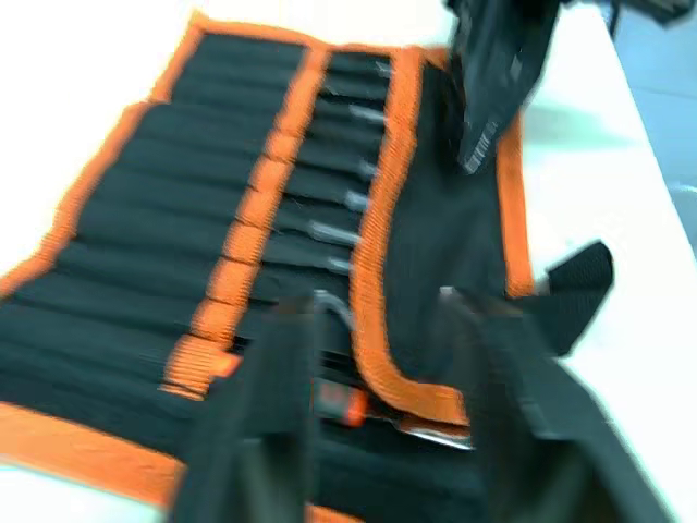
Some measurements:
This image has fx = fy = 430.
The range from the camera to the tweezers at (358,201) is 6.4 inches.
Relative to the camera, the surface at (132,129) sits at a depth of 6.7 inches.
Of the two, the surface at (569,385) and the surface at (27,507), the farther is the surface at (27,507).
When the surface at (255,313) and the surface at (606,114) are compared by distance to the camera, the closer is the surface at (255,313).
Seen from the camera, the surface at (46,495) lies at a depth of 4.0 inches.
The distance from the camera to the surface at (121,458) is 4.2 inches.
